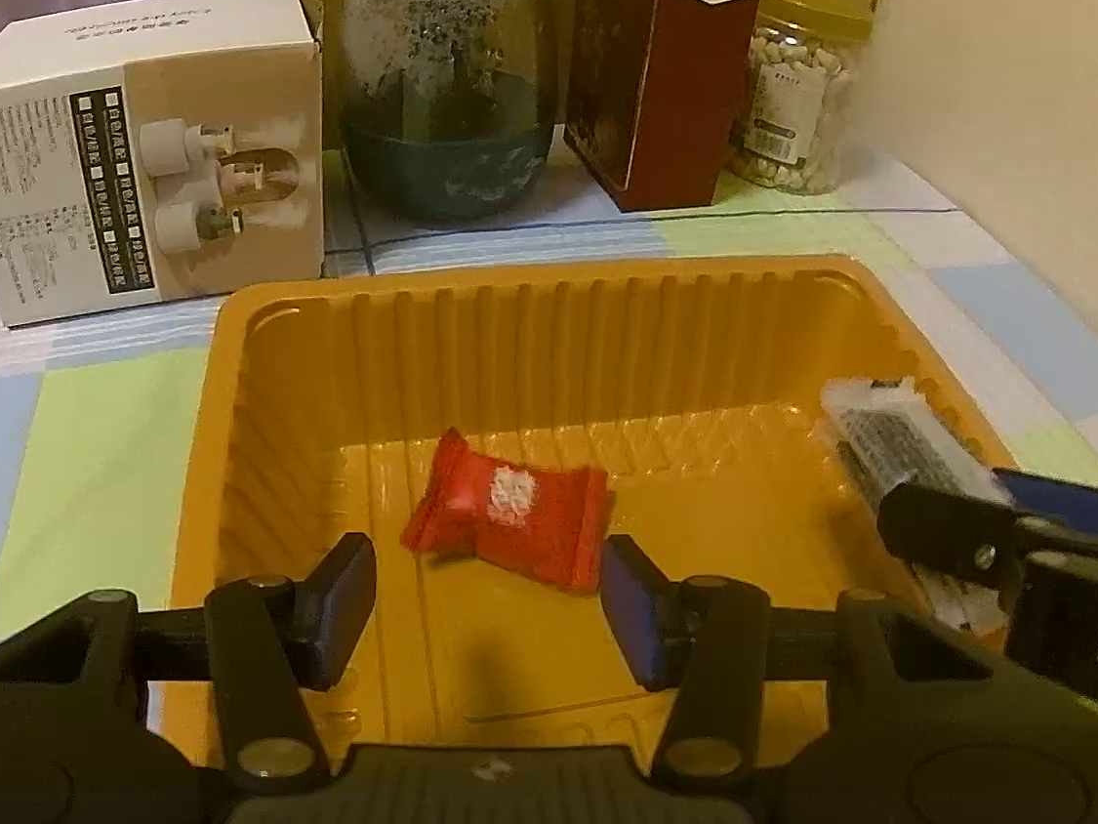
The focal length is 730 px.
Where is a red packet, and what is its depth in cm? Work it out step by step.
Position in the image: (539, 522)
Endpoints: (497, 565), (523, 464)
Apparent size = √((523 - 497)² + (565 - 464)²) = 104 px
Physical size ≈ 3.6 cm
Depth = focal length · physical size / apparent size = 730 · 3.6 / 104 = 25.3 cm
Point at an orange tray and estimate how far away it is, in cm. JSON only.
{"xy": [680, 377], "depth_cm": 30.4}
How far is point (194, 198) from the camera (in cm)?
32.2
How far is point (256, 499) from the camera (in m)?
0.218
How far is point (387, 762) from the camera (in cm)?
6.0
